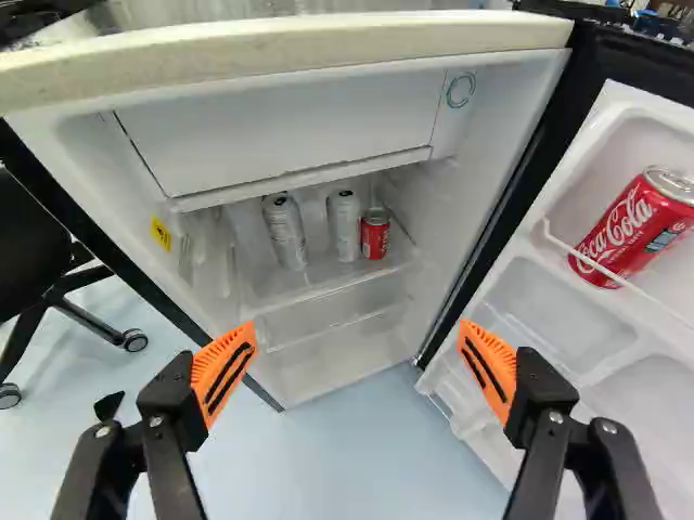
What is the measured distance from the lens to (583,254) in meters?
0.243

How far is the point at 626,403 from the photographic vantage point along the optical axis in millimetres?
286

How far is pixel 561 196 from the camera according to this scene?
0.252 meters

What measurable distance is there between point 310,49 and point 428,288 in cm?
50.9

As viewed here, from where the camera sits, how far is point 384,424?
0.694 meters

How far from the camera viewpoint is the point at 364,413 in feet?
2.331

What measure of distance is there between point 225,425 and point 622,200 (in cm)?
88.3

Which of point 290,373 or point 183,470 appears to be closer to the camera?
point 183,470

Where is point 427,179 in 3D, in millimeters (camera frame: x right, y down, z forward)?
(128, -169, 473)

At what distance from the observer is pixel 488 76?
0.295m

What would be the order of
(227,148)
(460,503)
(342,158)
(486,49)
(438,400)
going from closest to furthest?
1. (486,49)
2. (227,148)
3. (342,158)
4. (460,503)
5. (438,400)

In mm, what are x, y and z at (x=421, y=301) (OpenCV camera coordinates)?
(160, 77, 650)

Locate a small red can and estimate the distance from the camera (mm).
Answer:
(374, 234), 505 mm

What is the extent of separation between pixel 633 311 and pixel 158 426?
1.153 feet

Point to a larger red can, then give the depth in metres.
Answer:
(639, 228), 0.198 metres

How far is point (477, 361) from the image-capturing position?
153 millimetres

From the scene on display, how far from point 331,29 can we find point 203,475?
34.34 inches

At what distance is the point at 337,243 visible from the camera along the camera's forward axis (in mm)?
518

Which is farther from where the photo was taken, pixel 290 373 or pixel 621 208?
pixel 290 373
